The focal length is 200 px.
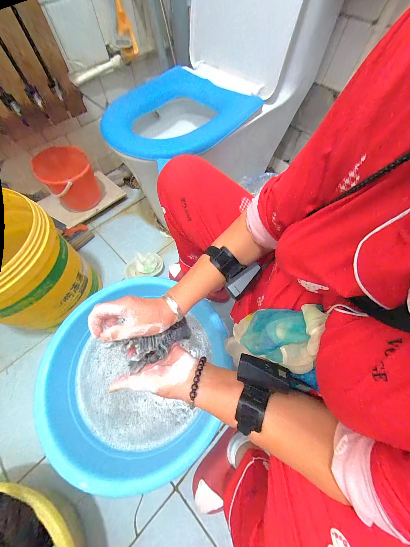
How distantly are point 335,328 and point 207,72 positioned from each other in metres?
0.885

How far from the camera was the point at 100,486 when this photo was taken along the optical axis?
36.8cm

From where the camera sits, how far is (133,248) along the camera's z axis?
0.844 metres

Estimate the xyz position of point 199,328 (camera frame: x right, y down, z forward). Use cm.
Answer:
(-1.7, 16.4, 58.7)

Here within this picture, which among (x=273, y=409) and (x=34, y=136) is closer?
(x=273, y=409)

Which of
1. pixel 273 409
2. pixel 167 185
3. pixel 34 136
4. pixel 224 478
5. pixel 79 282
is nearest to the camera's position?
pixel 273 409

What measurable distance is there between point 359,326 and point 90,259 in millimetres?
882

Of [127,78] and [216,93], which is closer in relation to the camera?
[216,93]

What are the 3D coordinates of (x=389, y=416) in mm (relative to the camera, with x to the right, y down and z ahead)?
(146, 113, 155)

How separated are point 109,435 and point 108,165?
1.123 meters

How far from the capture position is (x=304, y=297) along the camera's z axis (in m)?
0.255

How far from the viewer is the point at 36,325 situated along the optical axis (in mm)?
581

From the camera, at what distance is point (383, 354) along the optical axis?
16.1cm

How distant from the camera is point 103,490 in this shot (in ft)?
1.201

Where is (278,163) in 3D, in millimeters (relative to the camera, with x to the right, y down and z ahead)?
(371, -557, 988)

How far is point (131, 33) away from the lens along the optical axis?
683 mm

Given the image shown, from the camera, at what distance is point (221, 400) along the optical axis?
0.893ft

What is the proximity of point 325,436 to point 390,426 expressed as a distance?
9.6 centimetres

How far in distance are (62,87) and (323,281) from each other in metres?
0.963

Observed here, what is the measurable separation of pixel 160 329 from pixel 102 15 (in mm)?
1042

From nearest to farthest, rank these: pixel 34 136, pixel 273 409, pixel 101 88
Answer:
pixel 273 409 → pixel 34 136 → pixel 101 88

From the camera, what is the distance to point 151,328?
0.296m
